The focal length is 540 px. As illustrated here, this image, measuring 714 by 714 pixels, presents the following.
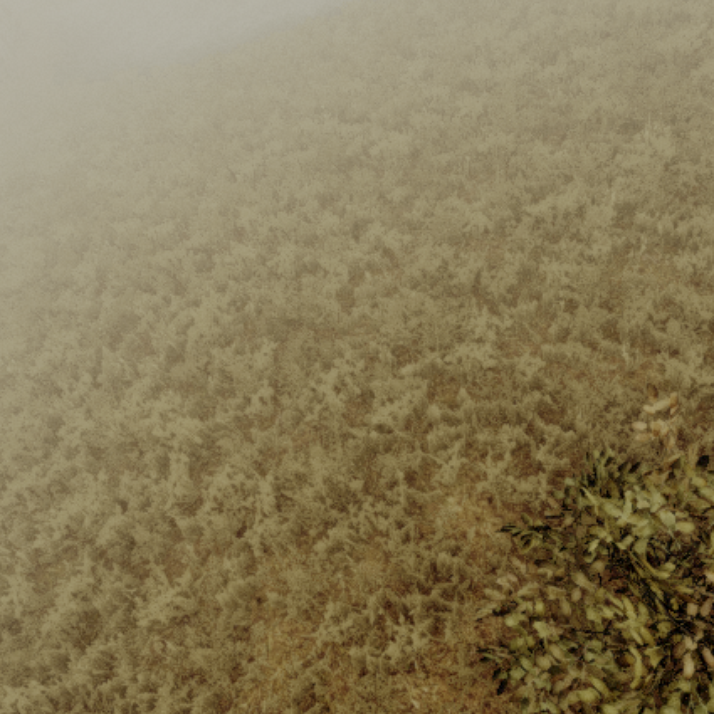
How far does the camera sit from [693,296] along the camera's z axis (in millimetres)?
5672

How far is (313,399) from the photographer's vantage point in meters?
6.66

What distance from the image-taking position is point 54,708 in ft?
17.7

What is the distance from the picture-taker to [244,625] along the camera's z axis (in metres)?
5.35

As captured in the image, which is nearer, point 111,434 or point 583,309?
point 583,309

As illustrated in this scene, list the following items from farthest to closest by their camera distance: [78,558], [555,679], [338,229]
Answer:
1. [338,229]
2. [78,558]
3. [555,679]

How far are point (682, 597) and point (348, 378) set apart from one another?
397cm

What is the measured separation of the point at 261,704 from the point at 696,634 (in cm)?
379

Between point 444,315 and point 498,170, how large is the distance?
10.3 feet

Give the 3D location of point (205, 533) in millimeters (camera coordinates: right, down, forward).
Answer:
(-1598, 1819, 5685)

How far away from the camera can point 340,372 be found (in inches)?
259

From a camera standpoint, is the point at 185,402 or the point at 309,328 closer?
the point at 185,402

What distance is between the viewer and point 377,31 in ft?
43.7

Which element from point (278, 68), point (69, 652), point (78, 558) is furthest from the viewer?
point (278, 68)

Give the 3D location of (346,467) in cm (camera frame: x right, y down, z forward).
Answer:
(-13, 115, 583)

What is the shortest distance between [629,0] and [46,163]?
1389cm

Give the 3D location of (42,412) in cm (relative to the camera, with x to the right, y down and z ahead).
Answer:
(-457, 79, 759)

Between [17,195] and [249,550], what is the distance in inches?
482

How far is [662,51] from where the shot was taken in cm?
880

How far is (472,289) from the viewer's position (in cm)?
729

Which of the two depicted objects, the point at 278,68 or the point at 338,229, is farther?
the point at 278,68

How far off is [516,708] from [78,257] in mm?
9622

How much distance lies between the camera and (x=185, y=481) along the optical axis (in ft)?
20.4
